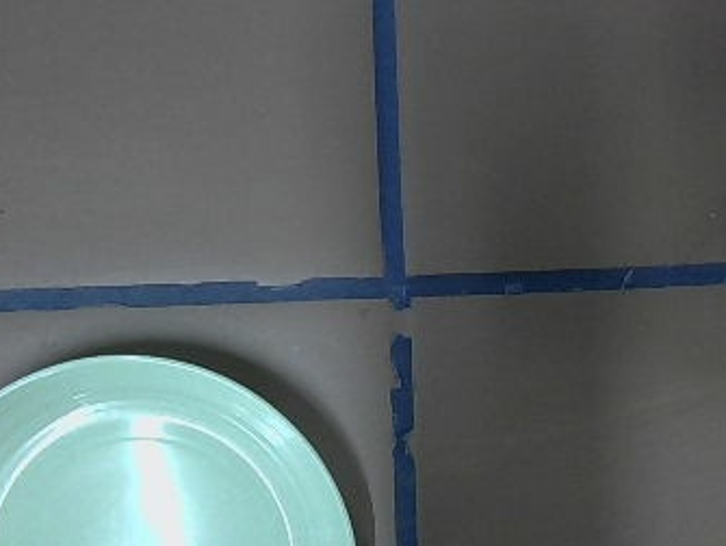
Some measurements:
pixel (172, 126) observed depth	45.6 centimeters
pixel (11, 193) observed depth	45.8 centimeters
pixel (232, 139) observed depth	45.6 centimeters
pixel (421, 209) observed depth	45.6 centimeters
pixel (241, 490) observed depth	45.9 centimeters
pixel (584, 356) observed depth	45.8 centimeters
